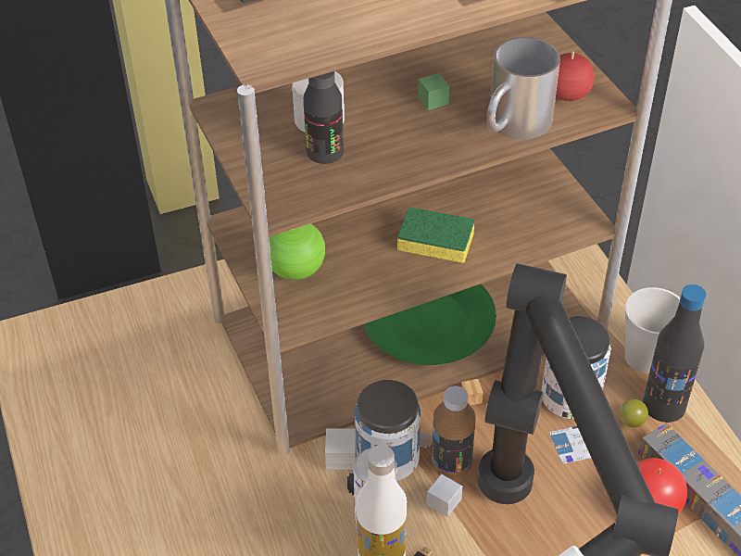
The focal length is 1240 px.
Straight-line distance, the cube seen at (x=433, y=91) to the ball seen at (x=634, y=413): 0.5 metres.
Of the spot at (x=172, y=268) and the block seen at (x=444, y=495), the one nearer the lens is the block seen at (x=444, y=495).
Seen from the camera, the spot at (x=145, y=438) lies at a depth of 1.7 metres.
In this image, the spot at (x=737, y=430) is behind the cube seen at (x=433, y=91) by roughly 0.6 metres.
The range from the camera to the spot at (x=172, y=490) is 1.6 metres.
Seen from the camera, the ball seen at (x=634, y=413) lies at a depth of 1.7 metres.
